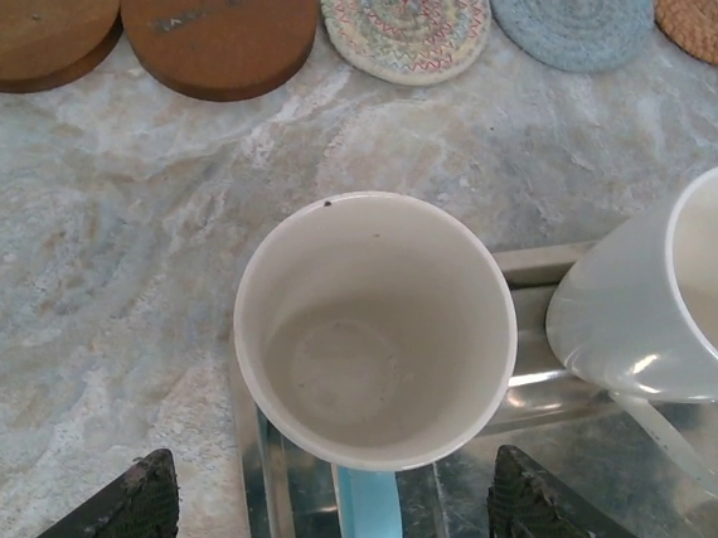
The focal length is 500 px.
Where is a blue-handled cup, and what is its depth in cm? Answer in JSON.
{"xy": [376, 330], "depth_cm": 24.8}
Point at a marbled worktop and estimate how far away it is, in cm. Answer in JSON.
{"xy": [77, 290], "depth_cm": 24.1}
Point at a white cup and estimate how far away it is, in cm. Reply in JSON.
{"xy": [644, 296], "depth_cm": 16.8}
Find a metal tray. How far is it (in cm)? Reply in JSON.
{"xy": [530, 265], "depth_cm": 25.5}
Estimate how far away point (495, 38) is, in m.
0.302
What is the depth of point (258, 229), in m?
0.257
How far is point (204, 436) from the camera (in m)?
0.229
